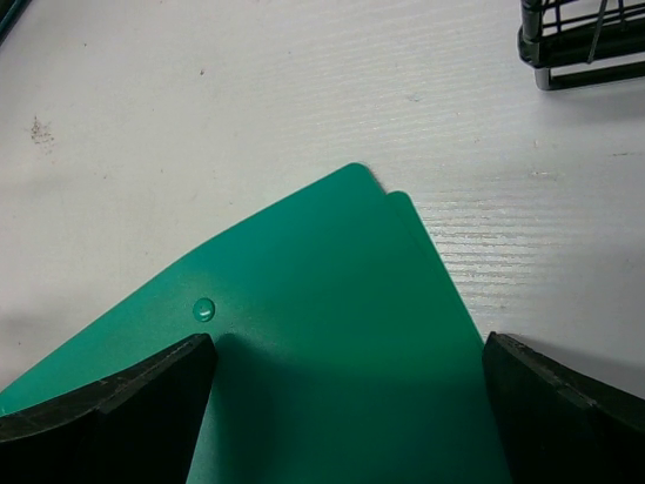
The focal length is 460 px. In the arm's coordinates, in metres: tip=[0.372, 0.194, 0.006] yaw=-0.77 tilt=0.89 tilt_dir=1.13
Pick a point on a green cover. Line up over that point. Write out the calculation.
Green cover: at (348, 449)
Going straight down, the gripper lands at: (351, 342)
Error right in the image ≈ 0.000 m
Error up in the image ≈ -0.035 m
Image right, in the arm's axes = (cos(yaw), sin(yaw)) = (cos(-0.77), sin(-0.77)) = (0.718, -0.696)
Image up, in the arm's axes = (-sin(yaw), cos(yaw)) = (0.696, 0.718)
Move = error right × image right + error up × image up = 0.000 × (0.718, -0.696) + (-0.035) × (0.696, 0.718) = (-0.024, -0.025) m
Target = tip + move = (0.372, 0.194) + (-0.024, -0.025) = (0.348, 0.169) m
Length of the move = √((-0.024)² + (-0.025)²) = 0.035 m
Already lined up (within 0.02 m)? 0.035 ≥ 0.02, so no
